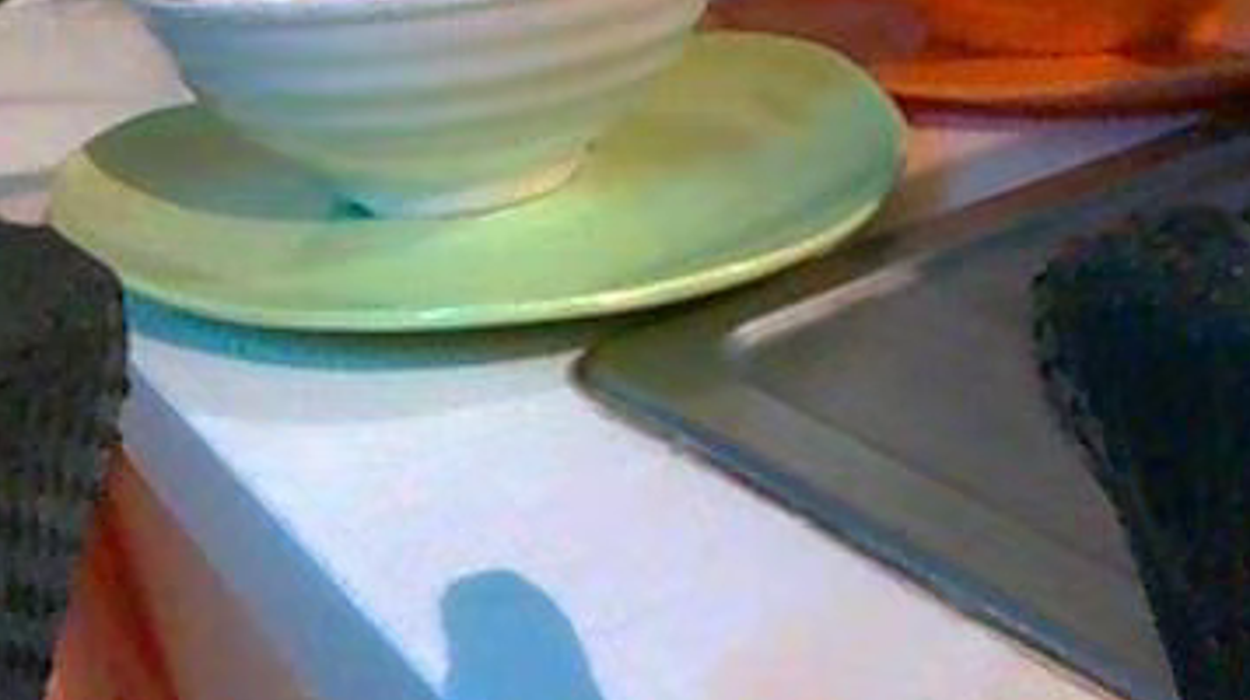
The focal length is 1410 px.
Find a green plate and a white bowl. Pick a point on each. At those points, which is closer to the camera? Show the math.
Green plate: at (761, 148), depth ≈ 35.8 cm
White bowl: at (425, 96), depth ≈ 30.9 cm
Comparison: 30.9 < 35.8
Answer: white bowl
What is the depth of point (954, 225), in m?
0.32
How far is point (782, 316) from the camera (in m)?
0.28
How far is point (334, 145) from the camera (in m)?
0.33
